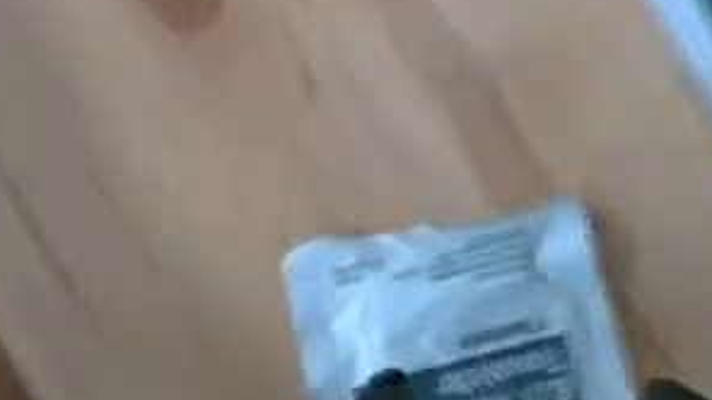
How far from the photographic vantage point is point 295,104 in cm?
13.9

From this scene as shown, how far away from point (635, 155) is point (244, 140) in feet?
0.22

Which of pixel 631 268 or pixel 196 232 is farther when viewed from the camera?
pixel 196 232

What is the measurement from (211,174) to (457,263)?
4.6cm

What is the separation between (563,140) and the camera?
0.12 m

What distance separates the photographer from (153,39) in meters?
0.15

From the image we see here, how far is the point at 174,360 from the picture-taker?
13.9 cm

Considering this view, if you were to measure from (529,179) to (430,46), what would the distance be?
0.03m

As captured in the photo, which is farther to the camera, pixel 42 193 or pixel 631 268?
pixel 42 193

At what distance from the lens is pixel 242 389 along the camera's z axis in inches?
5.32

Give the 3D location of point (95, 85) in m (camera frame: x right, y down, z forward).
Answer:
(-0.045, -0.020, 0.149)

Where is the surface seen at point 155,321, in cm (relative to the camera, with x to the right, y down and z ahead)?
(-3.4, 2.1, 14.1)

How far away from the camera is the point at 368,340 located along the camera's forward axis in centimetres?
12.6

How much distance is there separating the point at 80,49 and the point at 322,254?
0.194 feet

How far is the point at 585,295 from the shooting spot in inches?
4.65

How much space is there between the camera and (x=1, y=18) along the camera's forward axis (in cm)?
15.6

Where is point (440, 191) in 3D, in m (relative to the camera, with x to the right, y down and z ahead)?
(0.014, -0.001, 0.130)

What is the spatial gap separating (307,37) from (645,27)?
5.6 cm

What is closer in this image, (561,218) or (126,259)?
(561,218)

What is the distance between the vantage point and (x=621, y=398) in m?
0.12
